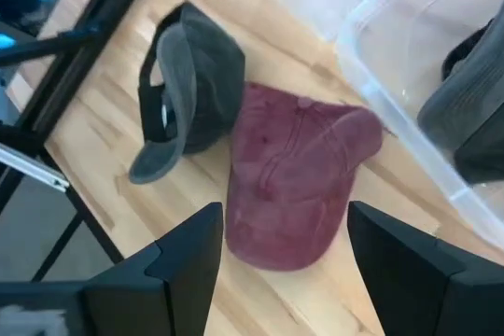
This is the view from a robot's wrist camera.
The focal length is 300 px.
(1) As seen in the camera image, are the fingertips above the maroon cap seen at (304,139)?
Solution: no
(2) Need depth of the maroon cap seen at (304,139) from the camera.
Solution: about 0.332 m
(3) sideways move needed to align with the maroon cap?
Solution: 0.034 m to the right
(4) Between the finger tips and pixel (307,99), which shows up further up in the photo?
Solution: pixel (307,99)
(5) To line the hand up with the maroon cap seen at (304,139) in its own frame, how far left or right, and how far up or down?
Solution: 0.034 m to the right; 0.031 m down
